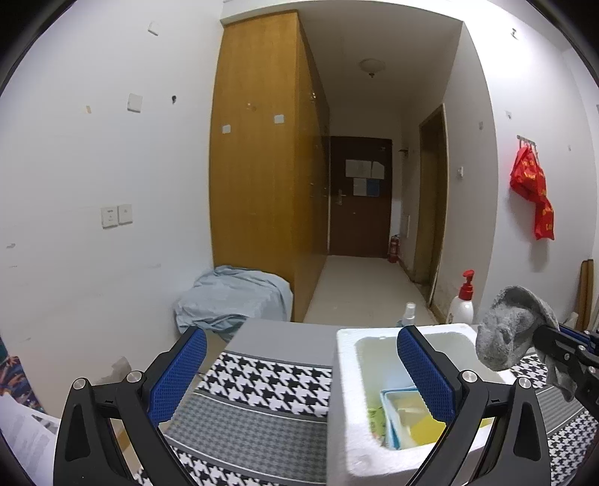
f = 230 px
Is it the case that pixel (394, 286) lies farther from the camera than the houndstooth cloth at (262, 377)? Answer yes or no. Yes
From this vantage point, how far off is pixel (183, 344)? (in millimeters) That's 91 millimeters.
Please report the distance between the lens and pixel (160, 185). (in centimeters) Approximately 97.9 centimeters.
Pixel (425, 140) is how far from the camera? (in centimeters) Maybe 220.4 centimeters.
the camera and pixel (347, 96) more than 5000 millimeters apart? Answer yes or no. No
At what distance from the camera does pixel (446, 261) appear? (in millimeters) It's about 1784 millimeters away.
